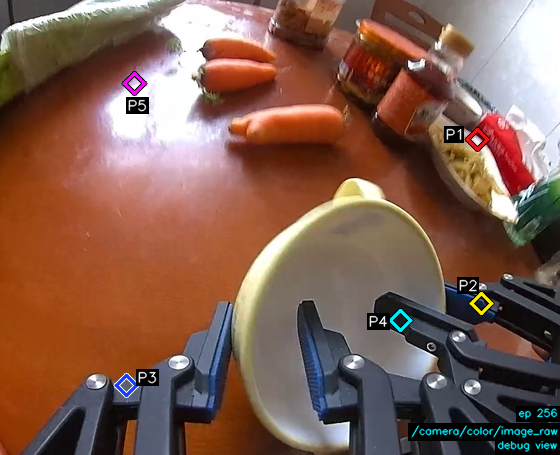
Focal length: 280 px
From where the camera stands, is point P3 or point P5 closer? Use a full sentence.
Comparing point P3 and point P5, the smaller distance from the camera belongs to point P3.
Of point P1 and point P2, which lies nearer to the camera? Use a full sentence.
Between point P1 and point P2, the lens is nearest to point P2.
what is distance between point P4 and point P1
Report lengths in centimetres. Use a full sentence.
The distance from point P4 to point P1 is 38.0 centimeters.
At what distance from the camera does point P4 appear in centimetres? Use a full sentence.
The distance from the camera to point P4 comes out to 12.2 centimeters.
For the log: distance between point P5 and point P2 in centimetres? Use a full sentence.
The distance of point P5 from point P2 is about 32.2 centimeters.
